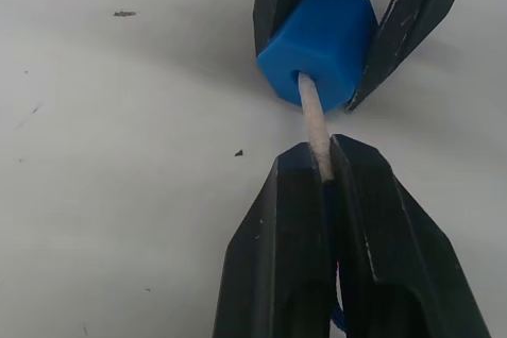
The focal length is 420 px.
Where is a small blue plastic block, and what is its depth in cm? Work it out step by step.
Position in the image: (323, 37)
Endpoints: (279, 32), (364, 60)
Size in pixels = √((364 - 279)² + (60 - 32)²) = 89 px
Real size ≈ 2.5 cm
Distance = focal length × real size / size in pixels = 420 × 2.5 / 89 = 11.8 cm
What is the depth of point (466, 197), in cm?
12.1
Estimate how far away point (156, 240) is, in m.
0.104
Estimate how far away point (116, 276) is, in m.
0.098
